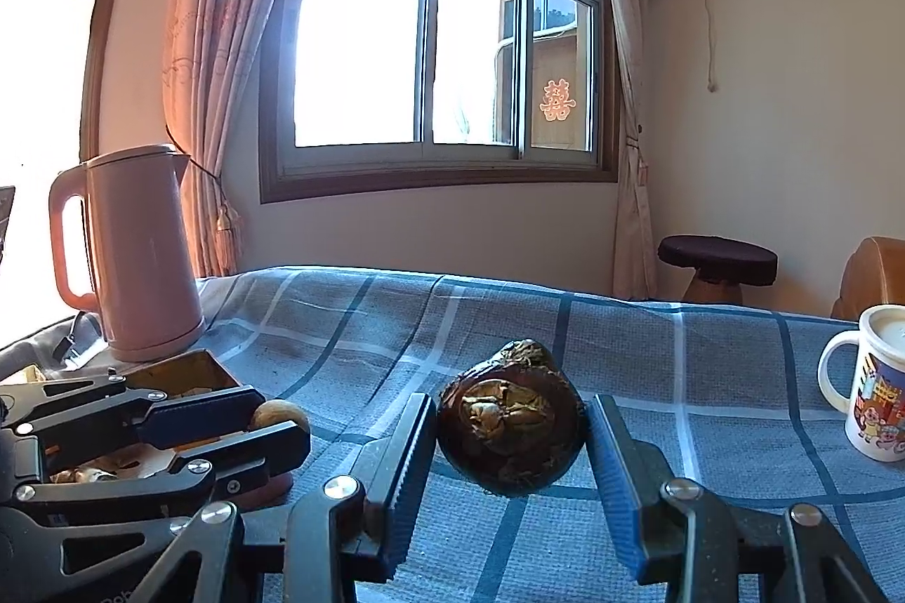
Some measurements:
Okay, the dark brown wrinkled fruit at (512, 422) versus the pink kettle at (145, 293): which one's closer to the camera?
dark brown wrinkled fruit

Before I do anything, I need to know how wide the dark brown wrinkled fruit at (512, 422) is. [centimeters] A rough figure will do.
4

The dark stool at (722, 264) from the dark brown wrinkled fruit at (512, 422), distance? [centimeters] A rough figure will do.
190

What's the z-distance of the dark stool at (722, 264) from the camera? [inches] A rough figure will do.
69

